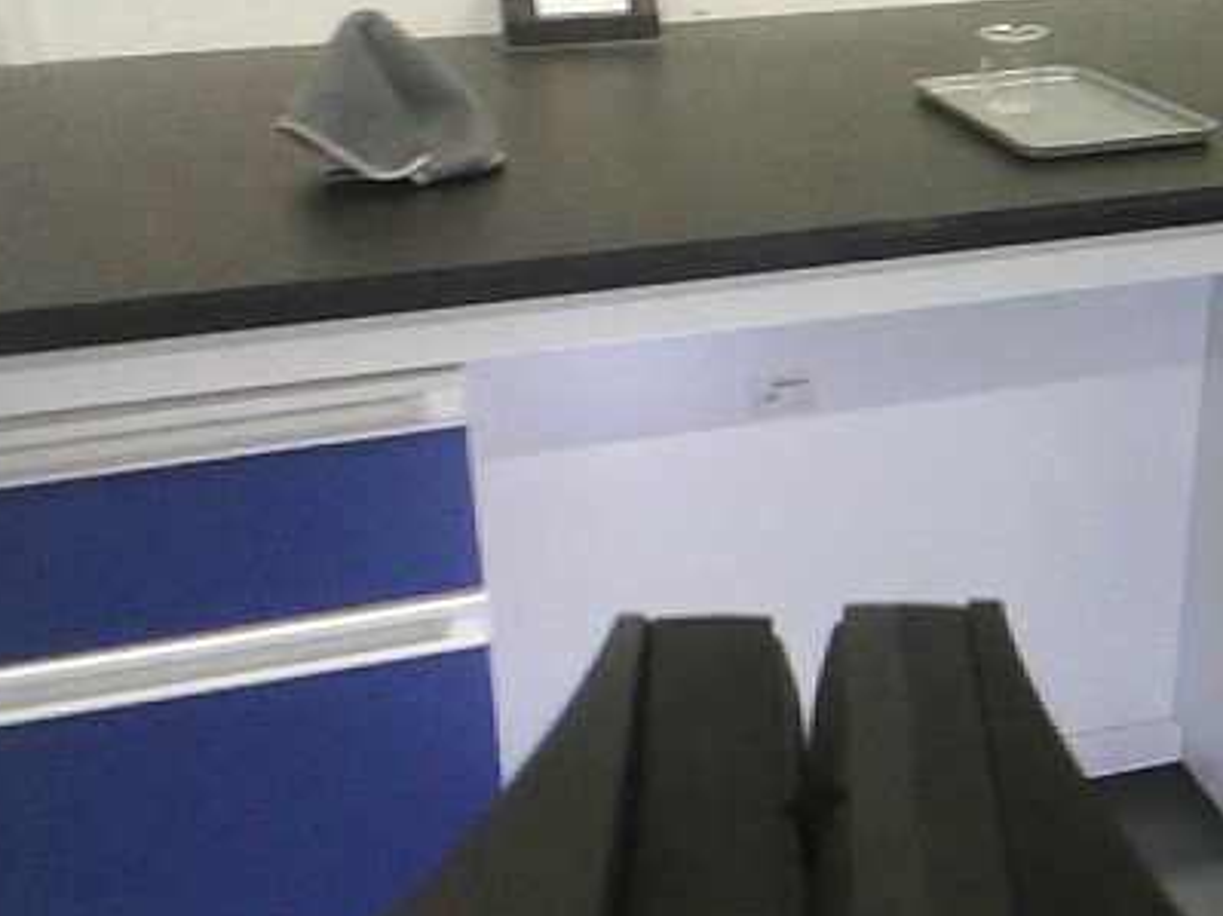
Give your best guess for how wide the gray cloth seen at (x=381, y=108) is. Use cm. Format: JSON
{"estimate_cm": 11.5}
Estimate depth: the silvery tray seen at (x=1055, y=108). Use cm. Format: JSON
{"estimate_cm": 111.4}
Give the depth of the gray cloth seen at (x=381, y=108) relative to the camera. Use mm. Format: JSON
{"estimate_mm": 980}
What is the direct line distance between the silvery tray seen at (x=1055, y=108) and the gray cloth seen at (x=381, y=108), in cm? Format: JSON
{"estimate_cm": 47.9}
